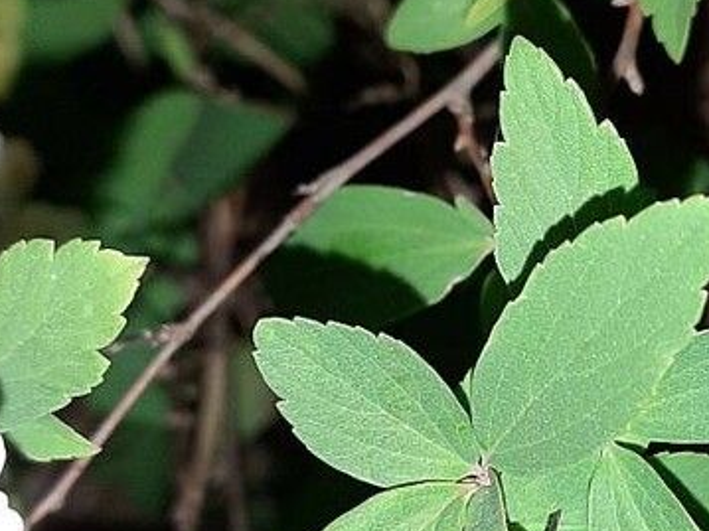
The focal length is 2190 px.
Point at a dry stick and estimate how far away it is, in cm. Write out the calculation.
Location: (261, 255)
Edges: (28, 524), (490, 42)
Apparent span = √((490 − 28)² + (524 − 42)²) = 668 px
Real span ≈ 8.7 cm
Distance = focal length × real span / apparent span = 2190 × 8.7 / 668 = 28.5 cm
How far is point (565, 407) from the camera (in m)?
0.23
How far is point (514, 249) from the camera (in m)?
0.24
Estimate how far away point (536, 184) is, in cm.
24.5
